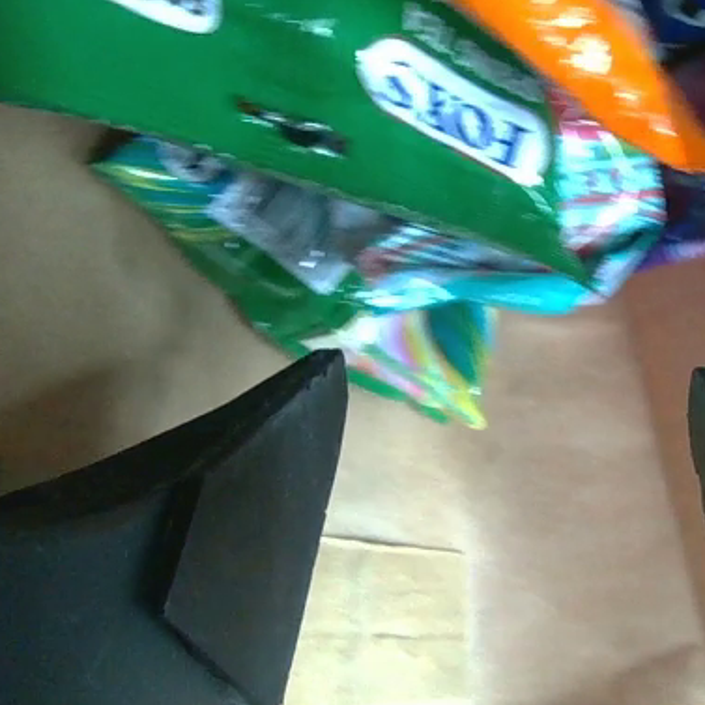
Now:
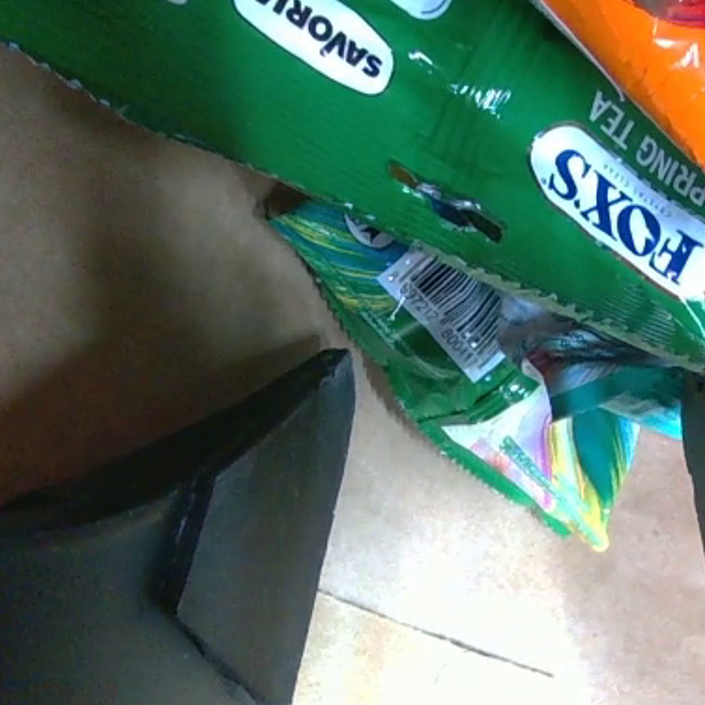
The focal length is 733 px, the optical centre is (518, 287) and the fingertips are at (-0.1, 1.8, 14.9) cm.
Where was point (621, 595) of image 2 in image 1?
[512, 469]
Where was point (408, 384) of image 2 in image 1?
[263, 307]
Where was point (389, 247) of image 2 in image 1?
[217, 179]
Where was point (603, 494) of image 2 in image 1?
[467, 376]
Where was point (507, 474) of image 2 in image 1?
[374, 374]
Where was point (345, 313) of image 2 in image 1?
[183, 249]
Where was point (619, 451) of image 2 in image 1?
[475, 333]
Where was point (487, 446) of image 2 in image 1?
[349, 352]
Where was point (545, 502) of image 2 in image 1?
[416, 393]
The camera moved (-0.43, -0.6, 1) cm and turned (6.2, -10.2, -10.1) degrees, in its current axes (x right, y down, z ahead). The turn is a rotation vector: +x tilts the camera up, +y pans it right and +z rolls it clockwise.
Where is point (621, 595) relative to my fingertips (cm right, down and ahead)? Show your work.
Match in image 1: (512, 469)
Lens distortion: small, but the parallax is too slight for a reliable depth
Depth: about 22.8 cm
Right of the camera = (x - centre x) * depth / focal length = (621 - 518) * 22.8 / 733 = 3.2 cm
Down from the camera = (y - centre y) * depth / focal length = (595 - 287) * 22.8 / 733 = 9.6 cm
From the fingertips = (right, down, depth) - fingertips = (3.2, 9.6, 22.8) - (-0.1, 1.8, 14.9) = (3.3, 7.8, 7.9) cm
Would closing now pinch that exact spot? no
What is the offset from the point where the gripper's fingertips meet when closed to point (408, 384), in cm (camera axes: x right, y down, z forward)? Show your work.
Match in image 1: (263, 307)
Lens distortion: small
Corrected for the turn = (263, 307) rotated by (-6.2, 10.2, 10.1) degrees = (394, 352)
Disparity in y = 352 - 384 = -32 px
Pixels from centre = 352 - 287 = 65 px
Depth = (focal length * move down - pixels from centre * move ahead) / disparity = (733 * (-0.6) - 65 * 1) / (-32) = (-439.8 - 65) / (-32) = -504.8 / (-32) = 15.8 cm
Right of the camera = (x - centre x) * depth / focal length = (408 - 518) * 15.8 / 733 = -2.4 cm
Down from the camera = (y - centre y) * depth / focal length = (384 - 287) * 15.8 / 733 = 2.1 cm
From the fingertips = (right, down, depth) - fingertips = (-2.4, 2.1, 15.8) - (-0.1, 1.8, 14.9) = (-2.3, 0.3, 0.9) cm
Would closing now pinch that exact spot? maybe
